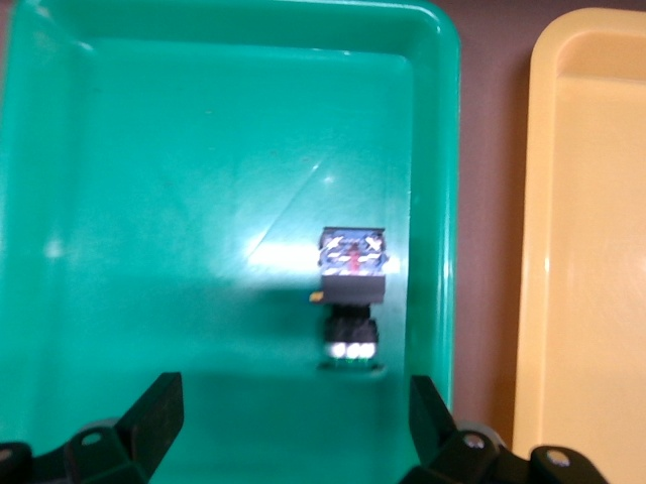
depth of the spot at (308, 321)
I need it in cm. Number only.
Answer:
22.6
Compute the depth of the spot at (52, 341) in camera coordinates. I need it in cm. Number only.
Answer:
22.1
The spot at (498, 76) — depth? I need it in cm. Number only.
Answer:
24.3
